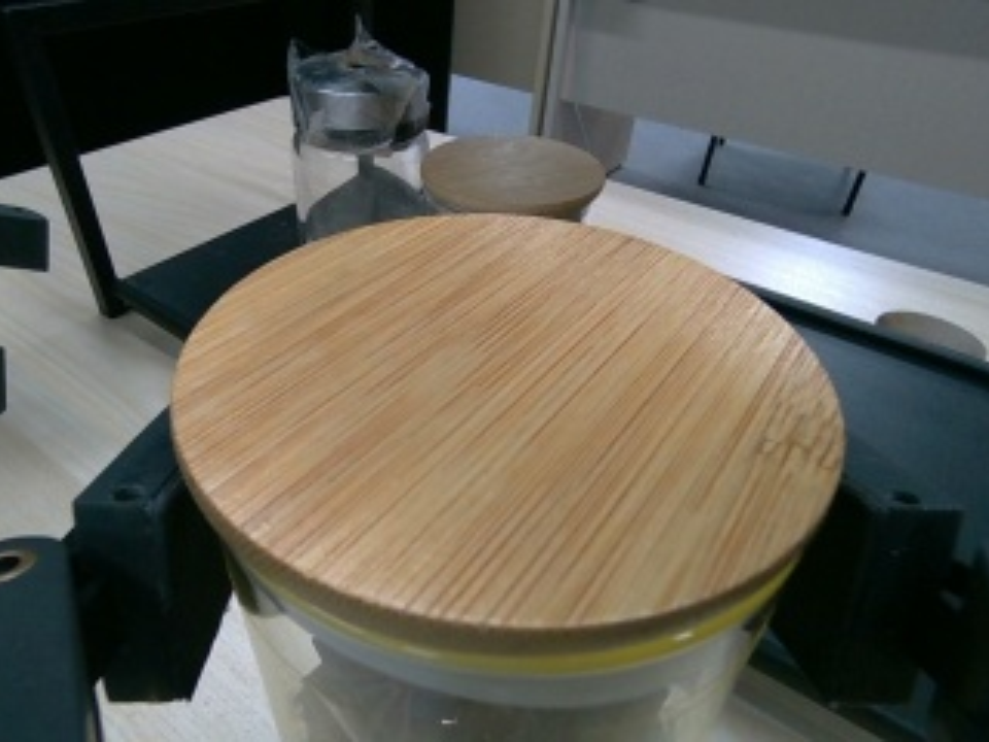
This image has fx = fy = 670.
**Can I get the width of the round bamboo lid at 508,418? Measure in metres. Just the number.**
0.055

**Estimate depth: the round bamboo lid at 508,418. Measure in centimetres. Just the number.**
5.6

